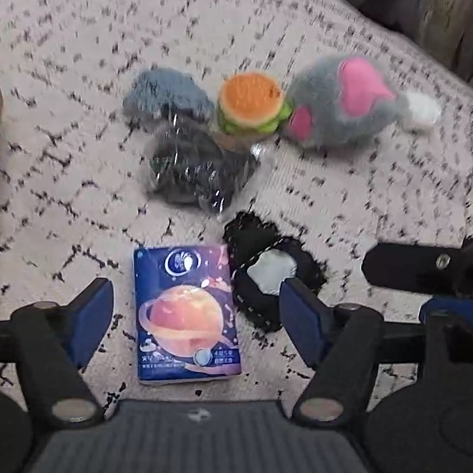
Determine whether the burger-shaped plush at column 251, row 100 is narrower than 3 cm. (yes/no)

No.

